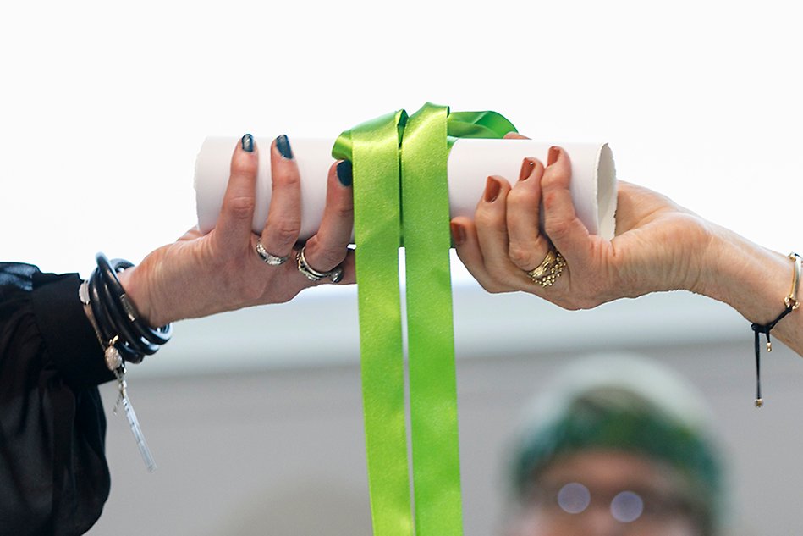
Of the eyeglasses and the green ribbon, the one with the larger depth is the eyeglasses.
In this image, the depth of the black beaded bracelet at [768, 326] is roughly 104.0 cm.
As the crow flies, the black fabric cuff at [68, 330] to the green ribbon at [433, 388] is 25.1 cm.
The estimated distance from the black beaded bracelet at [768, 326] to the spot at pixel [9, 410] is 48.4 cm.
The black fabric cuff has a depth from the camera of 106.2 cm.
